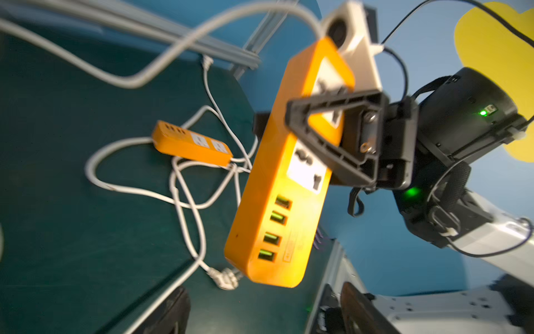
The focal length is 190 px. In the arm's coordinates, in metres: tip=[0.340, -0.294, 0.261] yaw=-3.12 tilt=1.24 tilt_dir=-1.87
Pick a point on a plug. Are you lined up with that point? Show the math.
Plug: pixel (225, 277)
Spot straight below the gripper: (136, 312)
Gap right in the picture ≈ 0.119 m
Gap up in the picture ≈ 0.051 m
Picture right, in the arm's axes = (cos(yaw), sin(yaw)) = (cos(-3.12), sin(-3.12)) = (-1.000, -0.022)
Picture up, in the arm's axes = (-sin(yaw), cos(yaw)) = (0.022, -1.000)
Move = gap right × picture right + gap up × picture up = 0.119 × (-1.000, -0.022) + 0.051 × (0.022, -1.000) = (-0.118, -0.054) m
New position = tip + move = (0.340, -0.294) + (-0.118, -0.054) = (0.222, -0.348) m
Length of the move = √((-0.118)² + (-0.054)²) = 0.130 m
Lined up (within 0.02 m)? 0.130 ≥ 0.02, so no
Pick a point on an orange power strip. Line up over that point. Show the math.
Orange power strip: pixel (288, 203)
Spot straight below the gripper: (136, 312)
Gap right in the picture ≈ 0.011 m
Gap up in the picture ≈ 0.044 m
Picture right, in the arm's axes = (cos(yaw), sin(yaw)) = (cos(-3.12), sin(-3.12)) = (-1.000, -0.022)
Picture up, in the arm's axes = (-sin(yaw), cos(yaw)) = (0.022, -1.000)
Move = gap right × picture right + gap up × picture up = 0.011 × (-1.000, -0.022) + 0.044 × (0.022, -1.000) = (-0.010, -0.044) m
New position = tip + move = (0.340, -0.294) + (-0.010, -0.044) = (0.330, -0.338) m
Length of the move = √((-0.010)² + (-0.044)²) = 0.045 m
Lined up already (within 0.02 m)? 0.045 ≥ 0.02, so no
